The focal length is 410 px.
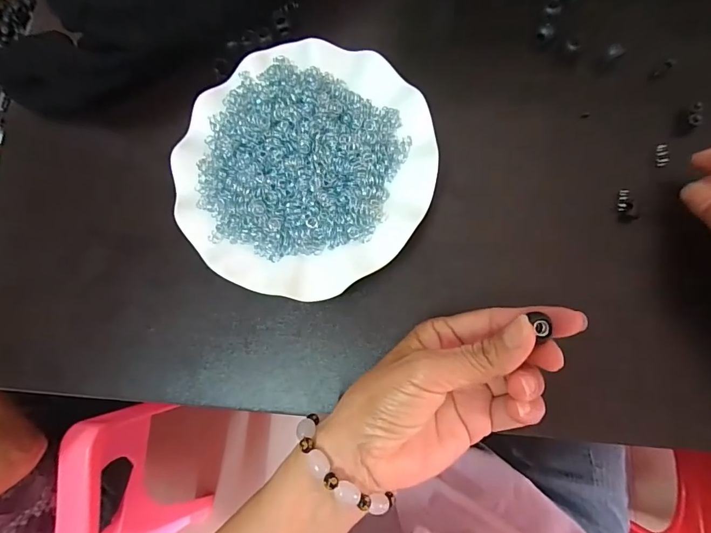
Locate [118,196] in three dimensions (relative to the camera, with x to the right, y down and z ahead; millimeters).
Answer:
(-196, -58, 340)

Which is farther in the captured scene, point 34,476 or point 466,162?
point 34,476

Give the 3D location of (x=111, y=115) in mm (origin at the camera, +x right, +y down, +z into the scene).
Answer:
(-204, -126, 344)

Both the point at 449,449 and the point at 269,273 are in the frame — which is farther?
the point at 269,273

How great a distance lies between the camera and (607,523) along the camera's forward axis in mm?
373

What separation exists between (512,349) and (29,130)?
1.344ft

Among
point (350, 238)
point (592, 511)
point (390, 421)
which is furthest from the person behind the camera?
point (592, 511)

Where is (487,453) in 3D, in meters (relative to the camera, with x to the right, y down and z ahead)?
(0.111, 0.156, 0.344)

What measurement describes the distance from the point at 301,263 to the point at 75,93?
240 mm

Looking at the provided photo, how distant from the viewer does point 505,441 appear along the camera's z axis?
1.381 feet

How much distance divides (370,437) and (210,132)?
9.53 inches

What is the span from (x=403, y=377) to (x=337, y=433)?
0.163 ft

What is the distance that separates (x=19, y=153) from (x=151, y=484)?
0.639 meters

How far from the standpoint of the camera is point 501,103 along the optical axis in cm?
30.8

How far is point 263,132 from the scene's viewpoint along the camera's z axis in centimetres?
28.9

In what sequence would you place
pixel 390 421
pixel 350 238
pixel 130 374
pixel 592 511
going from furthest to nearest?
1. pixel 592 511
2. pixel 130 374
3. pixel 350 238
4. pixel 390 421

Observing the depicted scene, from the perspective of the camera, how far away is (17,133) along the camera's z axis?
34.9 centimetres

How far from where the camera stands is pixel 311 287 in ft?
0.901

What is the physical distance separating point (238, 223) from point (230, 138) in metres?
0.063

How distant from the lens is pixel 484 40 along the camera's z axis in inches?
12.66

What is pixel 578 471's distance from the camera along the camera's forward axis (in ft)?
1.284

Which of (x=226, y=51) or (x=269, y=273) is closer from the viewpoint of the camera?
(x=269, y=273)

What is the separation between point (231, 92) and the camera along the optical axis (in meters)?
0.308
